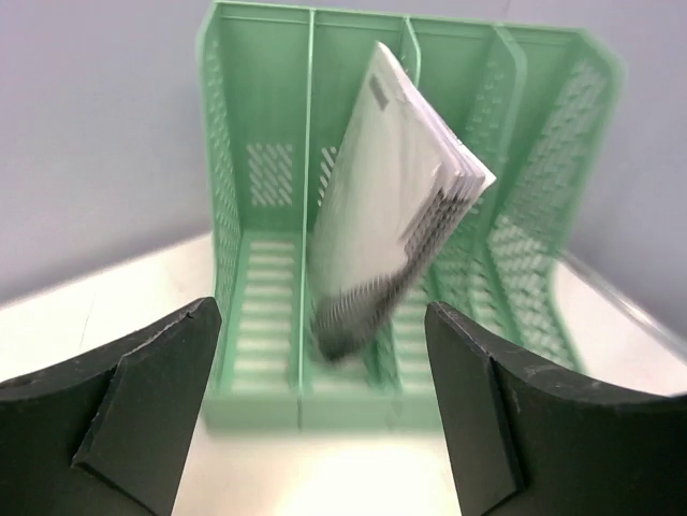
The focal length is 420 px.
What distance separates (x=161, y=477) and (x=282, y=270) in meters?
0.408

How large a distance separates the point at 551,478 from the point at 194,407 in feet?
0.325

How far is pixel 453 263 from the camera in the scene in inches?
21.07

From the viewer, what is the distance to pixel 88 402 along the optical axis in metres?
0.074

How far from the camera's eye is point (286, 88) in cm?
39.5

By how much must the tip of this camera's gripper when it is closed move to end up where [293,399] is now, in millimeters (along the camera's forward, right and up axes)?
(182, -28, -91)

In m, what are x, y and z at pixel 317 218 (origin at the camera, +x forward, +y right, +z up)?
(0.498, -0.021, 0.051)

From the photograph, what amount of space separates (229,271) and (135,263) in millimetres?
141

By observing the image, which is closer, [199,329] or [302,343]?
[199,329]

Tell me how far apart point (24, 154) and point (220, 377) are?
0.273 metres

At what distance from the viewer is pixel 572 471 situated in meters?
0.060

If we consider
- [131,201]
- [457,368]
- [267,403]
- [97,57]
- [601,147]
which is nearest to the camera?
[457,368]

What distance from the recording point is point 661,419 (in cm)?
4.4

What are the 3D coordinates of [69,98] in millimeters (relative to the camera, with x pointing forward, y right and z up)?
(368, -235, 145)

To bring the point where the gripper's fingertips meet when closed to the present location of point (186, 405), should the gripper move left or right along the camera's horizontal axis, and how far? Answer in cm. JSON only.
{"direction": "left", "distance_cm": 3.7}

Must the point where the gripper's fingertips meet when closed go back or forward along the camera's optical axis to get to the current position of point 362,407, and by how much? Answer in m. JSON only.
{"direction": "forward", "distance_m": 0.197}

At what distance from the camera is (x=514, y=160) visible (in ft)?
1.512

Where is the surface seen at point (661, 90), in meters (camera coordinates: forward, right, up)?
(0.456, 0.357, 0.187)

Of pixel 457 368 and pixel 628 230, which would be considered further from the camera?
pixel 628 230

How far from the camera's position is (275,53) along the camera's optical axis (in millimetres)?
370

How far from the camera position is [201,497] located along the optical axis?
0.350m

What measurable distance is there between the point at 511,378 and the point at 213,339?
3.97 inches

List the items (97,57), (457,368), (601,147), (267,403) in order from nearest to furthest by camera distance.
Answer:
(457,368)
(267,403)
(97,57)
(601,147)

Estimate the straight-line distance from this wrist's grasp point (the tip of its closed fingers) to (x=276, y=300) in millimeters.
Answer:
337

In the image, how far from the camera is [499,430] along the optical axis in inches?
3.27

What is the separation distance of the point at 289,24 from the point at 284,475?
1.270ft

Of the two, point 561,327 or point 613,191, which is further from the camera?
point 613,191
